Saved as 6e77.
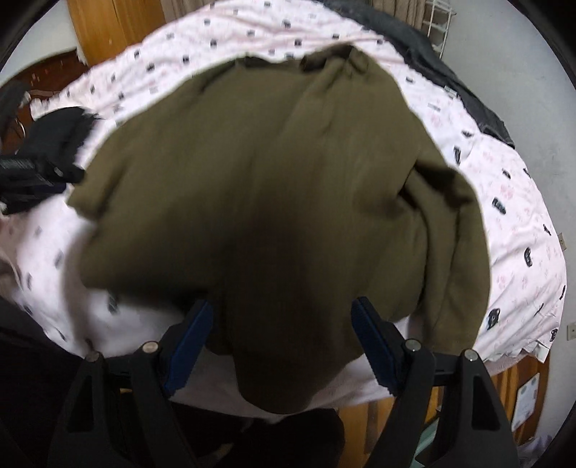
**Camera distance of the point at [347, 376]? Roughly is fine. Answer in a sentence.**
Its depth is about 16 cm.

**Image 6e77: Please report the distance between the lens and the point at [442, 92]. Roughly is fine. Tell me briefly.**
41 cm.

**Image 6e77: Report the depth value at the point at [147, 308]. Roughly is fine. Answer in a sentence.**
The depth is 19 cm.

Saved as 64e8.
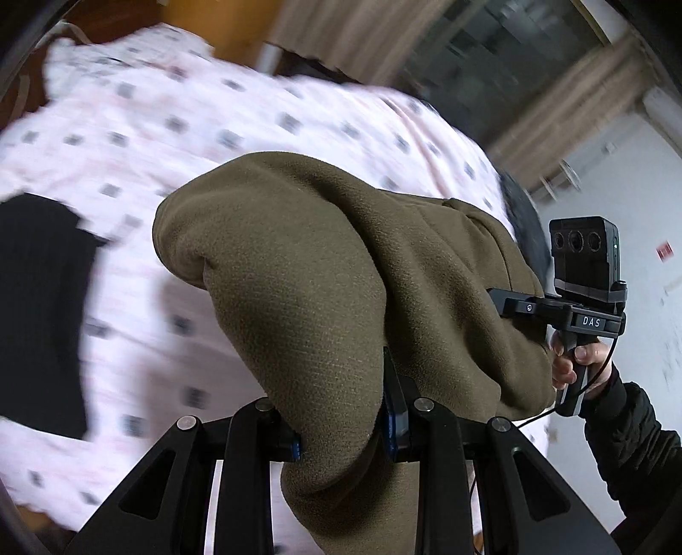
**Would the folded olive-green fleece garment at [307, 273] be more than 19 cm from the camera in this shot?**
No.

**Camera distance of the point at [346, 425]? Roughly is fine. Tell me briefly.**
About 8 cm from the camera.

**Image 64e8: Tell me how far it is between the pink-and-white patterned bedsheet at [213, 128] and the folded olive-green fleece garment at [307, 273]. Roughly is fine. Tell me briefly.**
55 cm

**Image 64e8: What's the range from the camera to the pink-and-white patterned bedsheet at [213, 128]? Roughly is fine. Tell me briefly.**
44 cm, roughly.

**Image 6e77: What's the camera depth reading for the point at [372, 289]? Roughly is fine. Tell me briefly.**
Roughly 16 cm.

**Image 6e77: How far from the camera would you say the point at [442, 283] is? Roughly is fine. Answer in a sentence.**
It's about 17 cm away.

